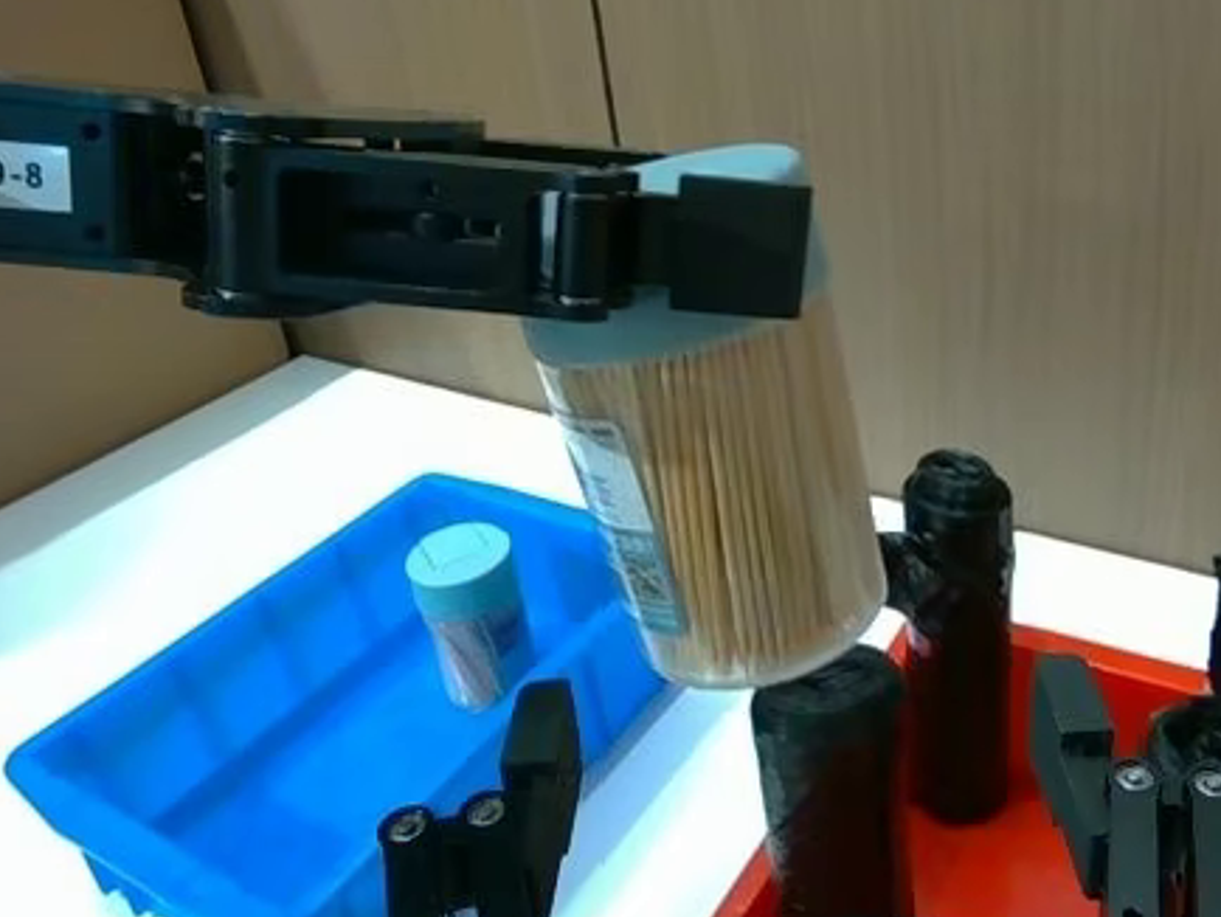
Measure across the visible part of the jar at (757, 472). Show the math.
Real size ~ 4.4 cm
Edge pixels: (598, 517), (858, 444)
Size in pixels = sqrt((858 - 598)**2 + (517 - 444)**2) = 270 px
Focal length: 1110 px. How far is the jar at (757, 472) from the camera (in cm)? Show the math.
Depth = focal length * real size / size in pixels = 1110 * 4.4 / 270 = 18.1 cm
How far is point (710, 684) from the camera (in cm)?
18.5
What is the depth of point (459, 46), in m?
0.716
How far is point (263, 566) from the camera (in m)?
0.682
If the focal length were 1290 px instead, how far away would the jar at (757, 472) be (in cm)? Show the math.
Depth = focal length * real size / size in pixels = 1290 * 4.4 / 270 = 21.0 cm
